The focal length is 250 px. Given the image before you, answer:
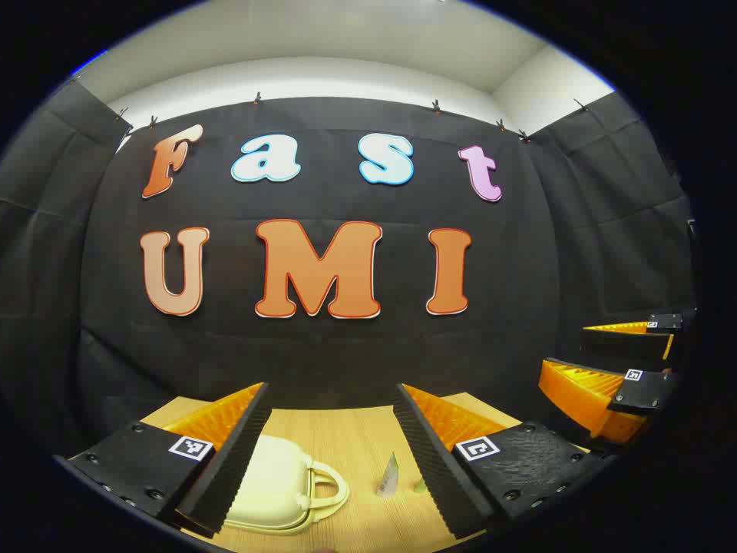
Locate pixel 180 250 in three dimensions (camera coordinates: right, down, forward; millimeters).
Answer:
(-642, -111, 666)

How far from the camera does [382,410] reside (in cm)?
75.3

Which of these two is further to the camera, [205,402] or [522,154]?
[522,154]

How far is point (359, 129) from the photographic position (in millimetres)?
797

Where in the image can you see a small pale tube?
[389,476]

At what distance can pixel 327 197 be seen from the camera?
0.771m

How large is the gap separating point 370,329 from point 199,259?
0.636 metres

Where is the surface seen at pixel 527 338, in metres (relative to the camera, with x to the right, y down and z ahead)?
(0.725, 0.300, 0.902)

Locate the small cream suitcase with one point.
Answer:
(272, 488)

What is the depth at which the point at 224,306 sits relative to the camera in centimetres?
70.5

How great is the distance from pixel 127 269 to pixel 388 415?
1.168 meters

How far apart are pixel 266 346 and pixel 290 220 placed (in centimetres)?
48.3

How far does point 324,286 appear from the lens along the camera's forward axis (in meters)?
0.762

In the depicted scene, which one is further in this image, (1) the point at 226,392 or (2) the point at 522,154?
(2) the point at 522,154

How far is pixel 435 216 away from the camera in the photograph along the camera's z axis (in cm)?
85.0

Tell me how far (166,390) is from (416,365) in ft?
3.295

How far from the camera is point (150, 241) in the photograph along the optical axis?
2.088 ft

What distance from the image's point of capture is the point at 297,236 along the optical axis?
2.463 feet
